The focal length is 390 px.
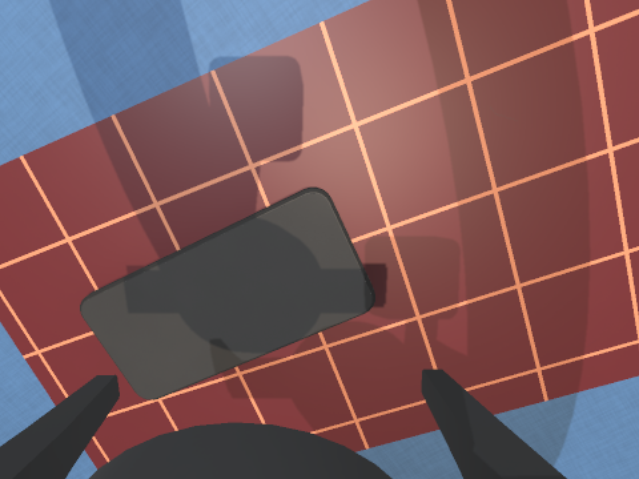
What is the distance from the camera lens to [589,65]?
0.18 m

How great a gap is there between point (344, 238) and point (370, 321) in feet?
0.17

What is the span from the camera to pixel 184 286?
20.1 centimetres

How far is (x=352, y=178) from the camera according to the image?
196 millimetres

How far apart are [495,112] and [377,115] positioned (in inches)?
2.14

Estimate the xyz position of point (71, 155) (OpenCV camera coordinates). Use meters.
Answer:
(-0.125, -0.042, 0.190)

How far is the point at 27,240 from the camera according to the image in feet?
0.66

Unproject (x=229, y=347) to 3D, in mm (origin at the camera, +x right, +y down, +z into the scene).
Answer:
(-50, 60, 211)

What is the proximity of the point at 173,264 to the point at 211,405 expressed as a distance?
94mm

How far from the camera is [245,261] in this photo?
0.20 m

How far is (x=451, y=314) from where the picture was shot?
0.710 ft

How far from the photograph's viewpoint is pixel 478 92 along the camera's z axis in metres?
0.19

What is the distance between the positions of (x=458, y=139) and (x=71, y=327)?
0.23m

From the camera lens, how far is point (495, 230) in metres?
0.20

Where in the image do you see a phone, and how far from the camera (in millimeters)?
[232,296], 203 millimeters
